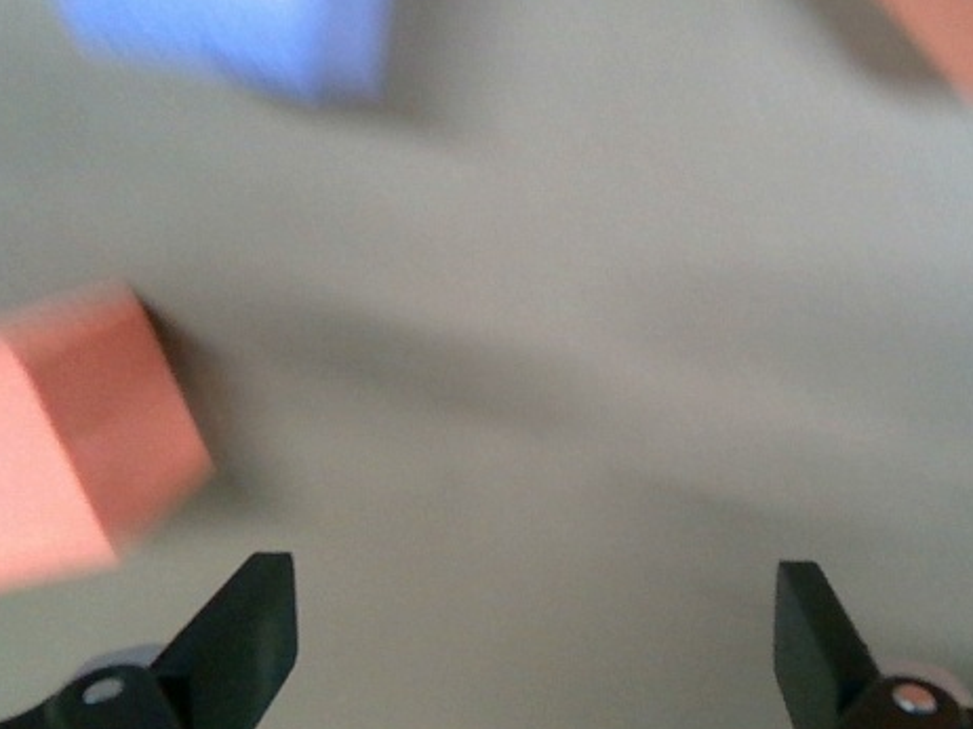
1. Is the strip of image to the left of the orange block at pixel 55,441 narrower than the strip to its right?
yes
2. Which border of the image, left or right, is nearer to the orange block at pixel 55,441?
left
